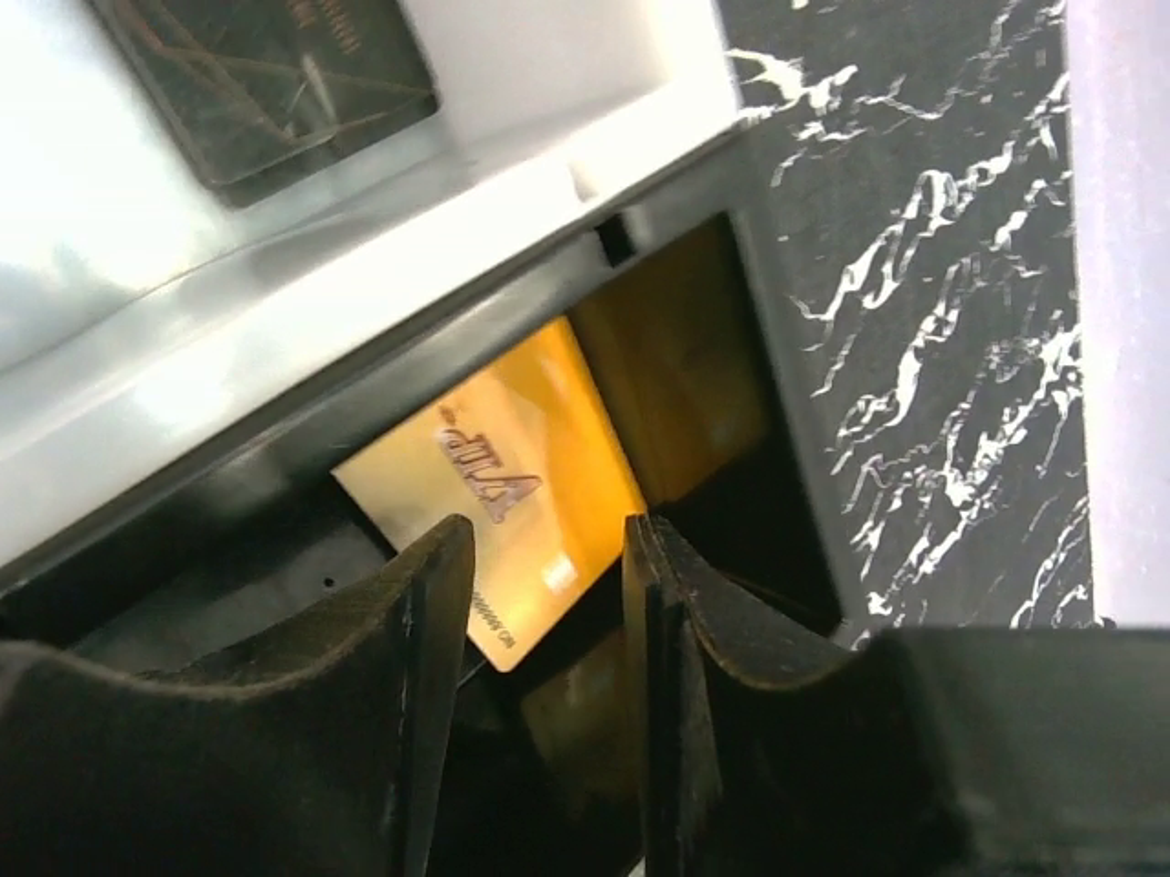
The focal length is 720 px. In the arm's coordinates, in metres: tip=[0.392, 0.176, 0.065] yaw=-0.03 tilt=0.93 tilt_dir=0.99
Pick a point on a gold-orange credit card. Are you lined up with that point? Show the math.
Gold-orange credit card: pixel (518, 452)
Going straight down, the gripper lands at: (482, 503)
Offset right in the picture: about 0.009 m
Offset up in the picture: about 0.011 m
Picture right, in the arm's axes = (cos(yaw), sin(yaw)) = (cos(-0.03), sin(-0.03)) = (1.000, -0.030)
Picture up, in the arm's axes = (-sin(yaw), cos(yaw)) = (0.030, 1.000)
Move = offset right * picture right + offset up * picture up = 0.009 * (1.000, -0.030) + 0.011 * (0.030, 1.000) = (0.009, 0.011) m
Target = tip + move = (0.392, 0.176) + (0.009, 0.011) = (0.401, 0.187) m
Distance to move = sqrt(0.009^2 + 0.011^2) = 0.014 m
Lined up (within 0.02 m)? 0.014 < 0.02, so yes
